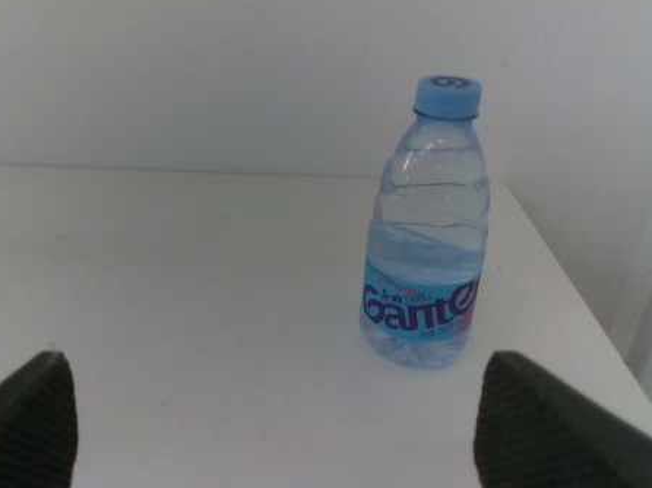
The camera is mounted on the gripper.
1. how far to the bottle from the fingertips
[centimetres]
Roughly 25.4 cm.
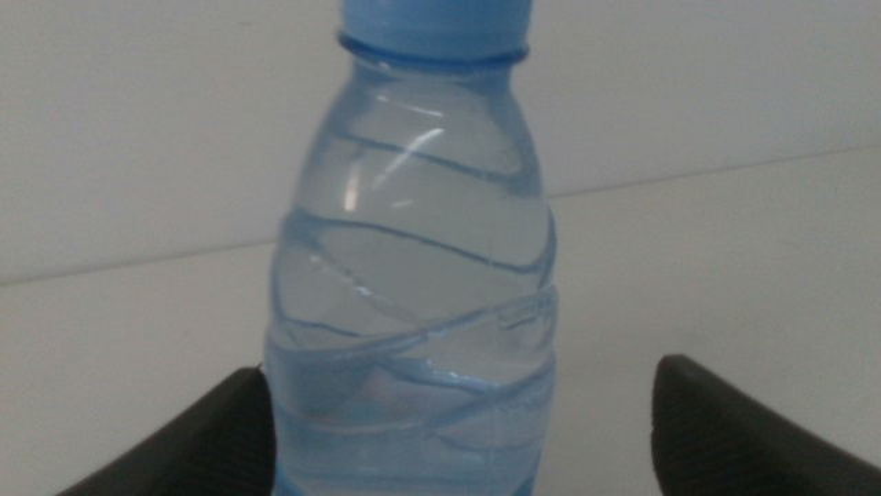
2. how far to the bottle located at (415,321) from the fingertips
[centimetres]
Roughly 16.7 cm.
